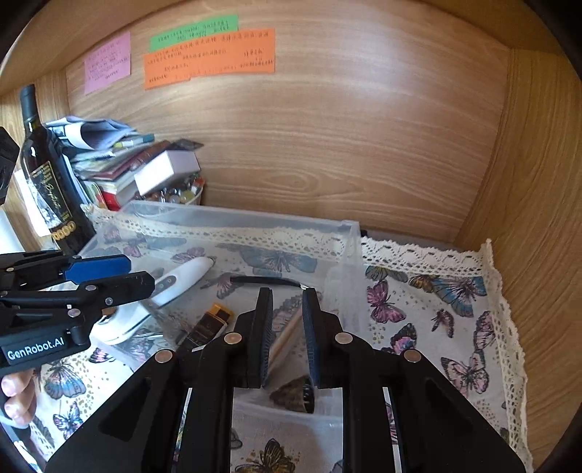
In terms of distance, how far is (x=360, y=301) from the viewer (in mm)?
133

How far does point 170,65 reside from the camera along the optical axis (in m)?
0.212

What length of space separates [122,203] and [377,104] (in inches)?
14.38

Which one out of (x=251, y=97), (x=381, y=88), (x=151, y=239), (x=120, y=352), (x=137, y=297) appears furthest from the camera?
(x=151, y=239)

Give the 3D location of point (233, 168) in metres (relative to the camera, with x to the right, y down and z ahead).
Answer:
(-0.076, -0.107, 0.310)

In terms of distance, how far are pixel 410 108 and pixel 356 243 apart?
0.192 m

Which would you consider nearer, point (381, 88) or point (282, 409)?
point (282, 409)

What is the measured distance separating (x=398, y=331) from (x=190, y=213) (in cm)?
24.6

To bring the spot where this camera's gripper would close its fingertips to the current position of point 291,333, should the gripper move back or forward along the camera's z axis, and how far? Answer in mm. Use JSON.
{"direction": "forward", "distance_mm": 52}

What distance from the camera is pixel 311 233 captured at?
263mm

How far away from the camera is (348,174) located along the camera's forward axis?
0.937 ft

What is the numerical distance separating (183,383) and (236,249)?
8.21 inches

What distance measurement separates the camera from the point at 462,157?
0.221 metres

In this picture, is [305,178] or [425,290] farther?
[305,178]

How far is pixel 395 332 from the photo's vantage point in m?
0.187

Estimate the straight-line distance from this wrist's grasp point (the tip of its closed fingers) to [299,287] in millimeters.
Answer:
101

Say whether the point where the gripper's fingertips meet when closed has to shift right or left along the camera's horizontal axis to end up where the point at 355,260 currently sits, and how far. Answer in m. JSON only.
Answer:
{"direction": "right", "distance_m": 0.050}

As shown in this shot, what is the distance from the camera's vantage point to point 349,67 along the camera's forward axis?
0.634ft

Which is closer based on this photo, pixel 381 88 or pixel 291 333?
pixel 291 333

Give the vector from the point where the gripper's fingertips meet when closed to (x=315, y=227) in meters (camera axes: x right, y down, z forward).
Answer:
(0.026, -0.049, 0.074)

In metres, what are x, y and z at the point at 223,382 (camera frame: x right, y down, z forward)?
(-0.019, 0.043, 0.057)

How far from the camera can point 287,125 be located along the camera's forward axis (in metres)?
0.258

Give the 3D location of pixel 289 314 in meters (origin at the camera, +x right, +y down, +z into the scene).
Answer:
(0.004, 0.068, 0.204)

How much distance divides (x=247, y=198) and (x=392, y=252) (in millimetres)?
221

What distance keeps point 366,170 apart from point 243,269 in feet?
0.661

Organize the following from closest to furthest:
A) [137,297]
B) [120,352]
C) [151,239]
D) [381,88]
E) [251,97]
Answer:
[137,297] < [120,352] < [381,88] < [251,97] < [151,239]

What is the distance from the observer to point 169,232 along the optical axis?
0.266m
